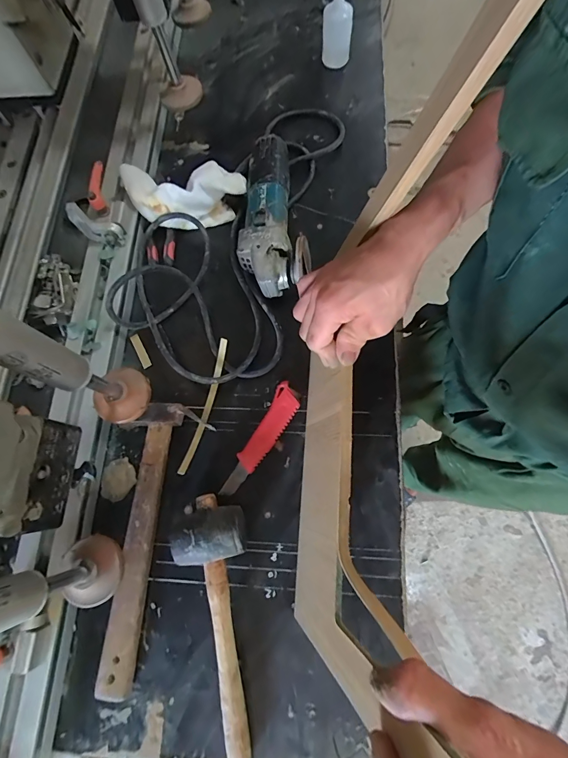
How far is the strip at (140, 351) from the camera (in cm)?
54.1
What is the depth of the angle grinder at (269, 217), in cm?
54.0
